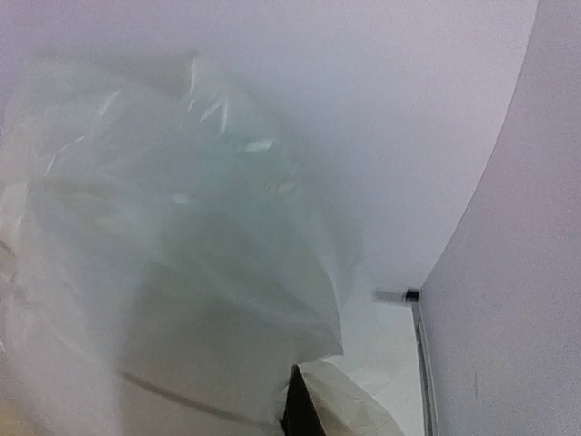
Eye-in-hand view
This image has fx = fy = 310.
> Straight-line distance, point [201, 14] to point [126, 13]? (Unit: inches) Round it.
roughly 6 inches
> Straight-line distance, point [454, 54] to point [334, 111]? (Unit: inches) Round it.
roughly 9 inches
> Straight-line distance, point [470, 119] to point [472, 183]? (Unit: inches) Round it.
roughly 5 inches
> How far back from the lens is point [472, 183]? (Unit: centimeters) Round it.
Around 52 centimeters.
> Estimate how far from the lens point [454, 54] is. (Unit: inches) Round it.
The depth is 15 inches.
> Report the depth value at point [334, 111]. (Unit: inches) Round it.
Maybe 19 inches.
